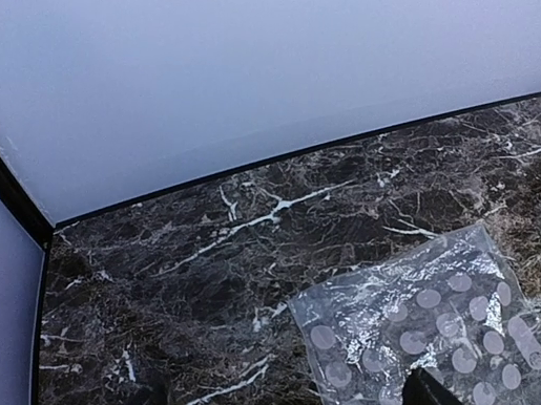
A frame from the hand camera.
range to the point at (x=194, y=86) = 45.2 cm
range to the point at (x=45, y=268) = 46.7 cm
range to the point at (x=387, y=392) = 29.0 cm
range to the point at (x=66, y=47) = 36.8 cm
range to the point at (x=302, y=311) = 36.3 cm
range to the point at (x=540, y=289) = 32.3 cm
